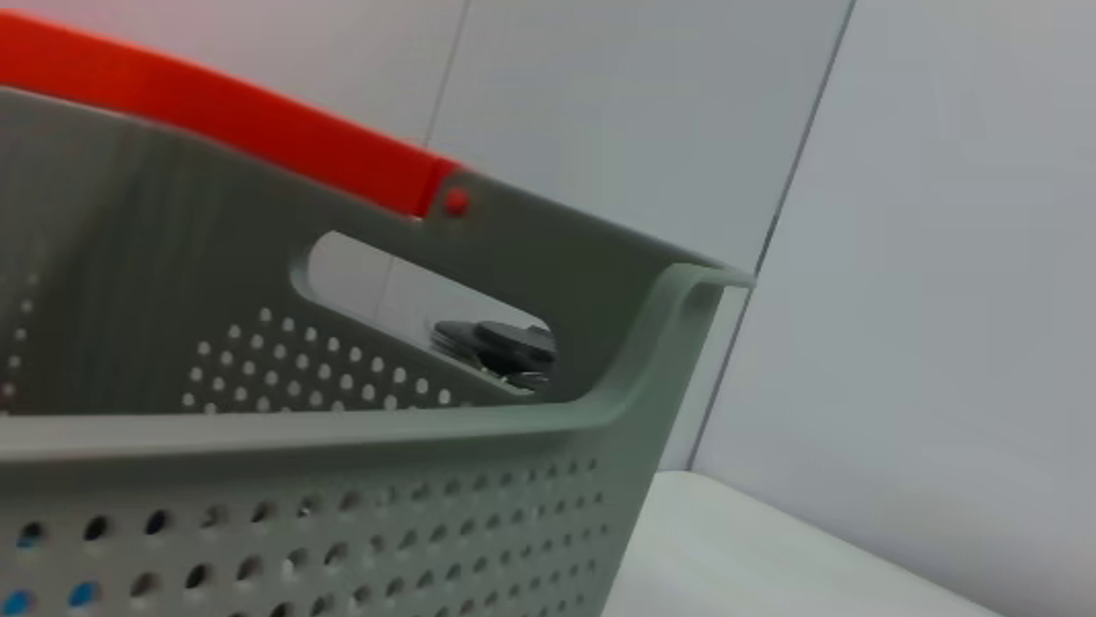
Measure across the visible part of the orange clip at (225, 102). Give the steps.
Physical span: about 2.3 cm
Endpoints: (213, 139), (234, 76)
Apparent span = sqrt((234 - 213)^2 + (139 - 76)^2) = 66 px
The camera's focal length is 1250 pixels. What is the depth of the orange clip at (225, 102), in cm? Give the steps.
Depth = focal length * physical span / apparent span = 1250 * 2.3 / 66 = 43.6 cm
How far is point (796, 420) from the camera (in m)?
0.928
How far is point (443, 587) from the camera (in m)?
0.263
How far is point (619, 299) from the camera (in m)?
0.382
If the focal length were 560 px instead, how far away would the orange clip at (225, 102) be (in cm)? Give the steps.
Depth = focal length * physical span / apparent span = 560 * 2.3 / 66 = 19.5 cm
